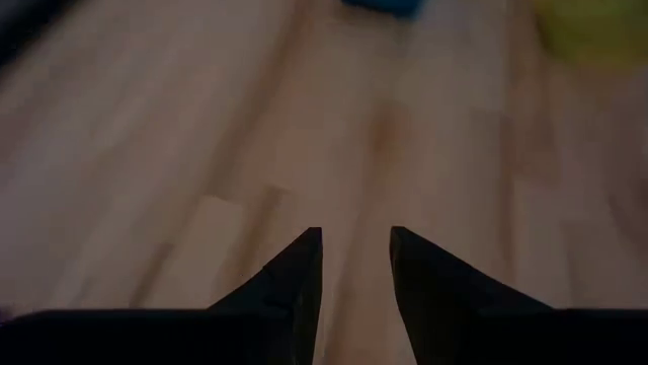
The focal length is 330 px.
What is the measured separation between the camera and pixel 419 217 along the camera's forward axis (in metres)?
0.294

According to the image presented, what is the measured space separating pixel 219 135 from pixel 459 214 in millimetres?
238

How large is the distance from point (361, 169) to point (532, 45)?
306 millimetres

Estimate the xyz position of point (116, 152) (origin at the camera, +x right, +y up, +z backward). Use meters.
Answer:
(-0.193, 0.030, -0.300)

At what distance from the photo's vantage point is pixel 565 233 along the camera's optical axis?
0.979 feet

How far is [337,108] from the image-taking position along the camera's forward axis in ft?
1.129

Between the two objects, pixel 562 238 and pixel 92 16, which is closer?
pixel 562 238

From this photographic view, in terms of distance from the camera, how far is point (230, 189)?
29.2 centimetres

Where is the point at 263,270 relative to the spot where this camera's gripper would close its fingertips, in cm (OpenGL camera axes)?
(-2.4, 0.0, 3.6)

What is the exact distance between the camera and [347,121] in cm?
33.8

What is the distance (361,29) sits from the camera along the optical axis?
40.7 cm

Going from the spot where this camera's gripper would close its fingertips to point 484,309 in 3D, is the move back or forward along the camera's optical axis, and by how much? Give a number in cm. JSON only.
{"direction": "back", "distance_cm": 5.3}

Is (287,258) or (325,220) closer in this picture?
(287,258)

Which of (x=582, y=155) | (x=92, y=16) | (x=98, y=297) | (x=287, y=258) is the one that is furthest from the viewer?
(x=92, y=16)

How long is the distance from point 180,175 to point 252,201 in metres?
0.070

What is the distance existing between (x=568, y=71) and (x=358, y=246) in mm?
357

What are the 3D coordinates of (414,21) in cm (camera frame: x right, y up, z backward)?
(11.5, 21.2, -42.2)

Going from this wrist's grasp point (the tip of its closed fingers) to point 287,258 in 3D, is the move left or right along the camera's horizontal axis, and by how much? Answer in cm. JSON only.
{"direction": "left", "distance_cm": 2.0}

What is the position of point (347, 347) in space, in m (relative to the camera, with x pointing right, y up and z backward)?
(0.016, -0.119, -0.240)

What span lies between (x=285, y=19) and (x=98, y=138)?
250mm

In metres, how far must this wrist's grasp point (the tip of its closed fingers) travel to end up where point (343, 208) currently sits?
0.183

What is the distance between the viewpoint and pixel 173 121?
1.052ft

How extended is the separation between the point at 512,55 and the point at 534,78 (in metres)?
0.042

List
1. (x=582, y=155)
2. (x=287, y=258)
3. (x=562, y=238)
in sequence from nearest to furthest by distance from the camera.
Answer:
1. (x=287, y=258)
2. (x=562, y=238)
3. (x=582, y=155)

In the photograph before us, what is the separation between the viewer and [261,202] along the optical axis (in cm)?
28.8

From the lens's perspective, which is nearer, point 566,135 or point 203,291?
point 203,291

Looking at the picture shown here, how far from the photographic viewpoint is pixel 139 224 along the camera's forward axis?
27.0 centimetres
